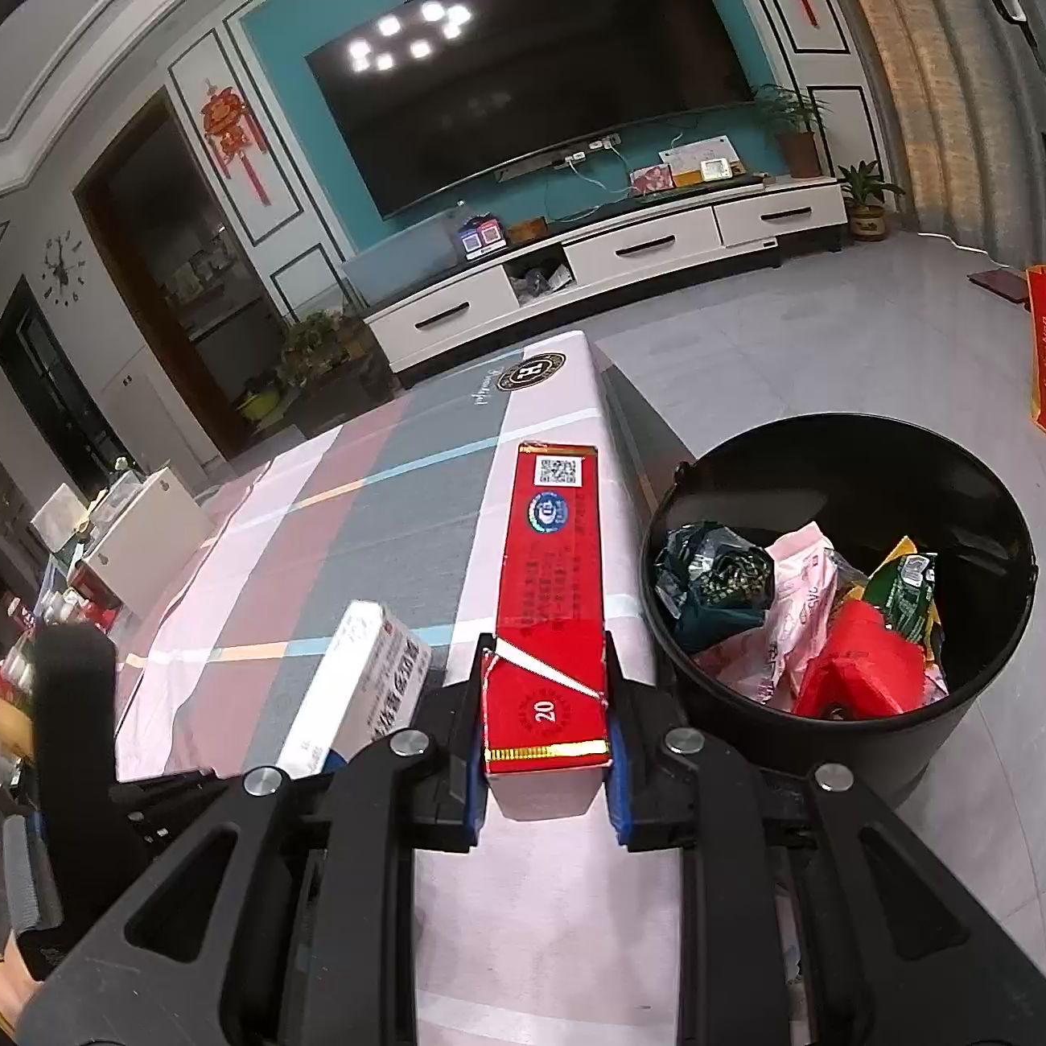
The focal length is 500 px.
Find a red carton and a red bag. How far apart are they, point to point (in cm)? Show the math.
Red carton: at (545, 673), depth ≈ 8.8 cm
Red bag: at (867, 673), depth ≈ 17.2 cm
Offset across the image ≈ 14.0 cm
Depth offset = 17.2 - 8.8 = 8.4 cm
Distance = sqrt(offset across the image^2 + depth offset^2) = sqrt(14.0^2 + 8.4^2) = 16.3 cm
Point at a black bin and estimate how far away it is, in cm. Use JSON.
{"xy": [876, 481], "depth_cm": 29.0}
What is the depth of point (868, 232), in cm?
158.4
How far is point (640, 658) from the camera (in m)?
0.223
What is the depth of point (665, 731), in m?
0.080
